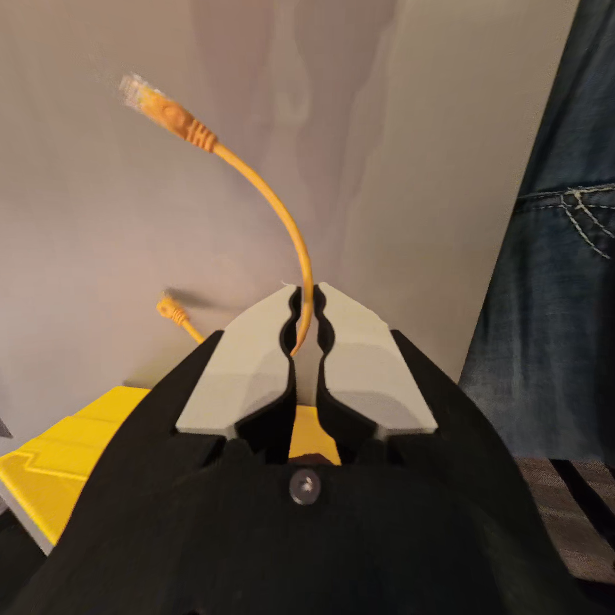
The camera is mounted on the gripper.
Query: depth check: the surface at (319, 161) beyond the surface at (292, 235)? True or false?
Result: true
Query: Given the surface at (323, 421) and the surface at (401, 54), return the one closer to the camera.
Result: the surface at (323, 421)
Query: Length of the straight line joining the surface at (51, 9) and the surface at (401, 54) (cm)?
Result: 21.8 centimetres
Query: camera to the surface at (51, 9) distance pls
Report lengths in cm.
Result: 16.2 centimetres
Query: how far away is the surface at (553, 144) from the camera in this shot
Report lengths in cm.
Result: 16.5 centimetres
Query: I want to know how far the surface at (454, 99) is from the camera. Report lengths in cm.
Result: 14.6 centimetres
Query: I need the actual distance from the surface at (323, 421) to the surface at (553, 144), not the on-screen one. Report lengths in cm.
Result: 22.4 centimetres
